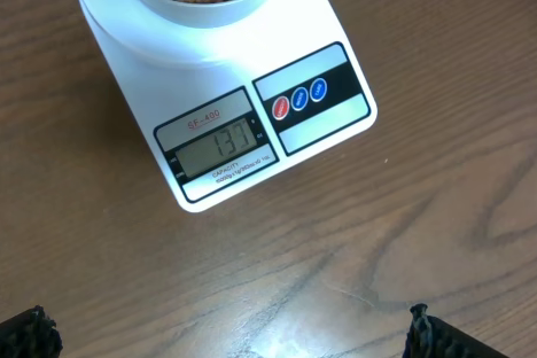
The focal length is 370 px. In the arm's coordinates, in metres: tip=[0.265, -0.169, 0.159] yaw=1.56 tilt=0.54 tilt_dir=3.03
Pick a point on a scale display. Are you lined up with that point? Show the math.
Scale display: pixel (230, 140)
Going straight down, the gripper lands at: (218, 272)
Error right in the image ≈ 0.006 m
Error up in the image ≈ 0.088 m
Image right, in the arm's axes = (cos(yaw), sin(yaw)) = (cos(1.56), sin(1.56)) = (0.011, 1.000)
Image up, in the arm's axes = (-sin(yaw), cos(yaw)) = (-1.000, 0.011)
Move = error right × image right + error up × image up = 0.006 × (0.011, 1.000) + 0.088 × (-1.000, 0.011) = (-0.088, 0.007) m
Target = tip + move = (0.265, -0.169) + (-0.088, 0.007) = (0.177, -0.162) m
Distance to move = √((-0.088)² + 0.007²) = 0.088 m
Lined up (within 0.02 m)? 0.088 ≥ 0.02, so no
